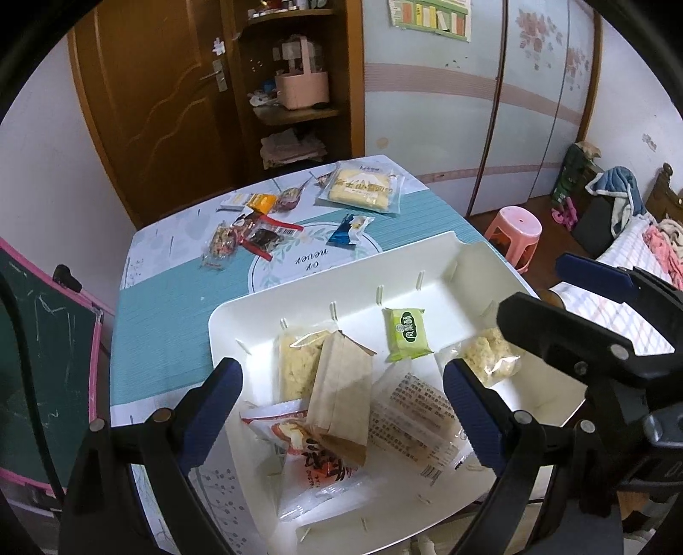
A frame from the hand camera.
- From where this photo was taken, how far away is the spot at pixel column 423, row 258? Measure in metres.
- About 0.305 m
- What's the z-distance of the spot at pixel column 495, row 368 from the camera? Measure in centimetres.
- About 24.3 cm
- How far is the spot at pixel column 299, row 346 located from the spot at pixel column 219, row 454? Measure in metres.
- About 0.160 m
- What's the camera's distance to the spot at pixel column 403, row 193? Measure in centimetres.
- About 50.0 cm
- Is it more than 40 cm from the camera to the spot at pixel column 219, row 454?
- No
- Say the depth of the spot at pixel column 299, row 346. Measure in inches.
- About 10.9 in
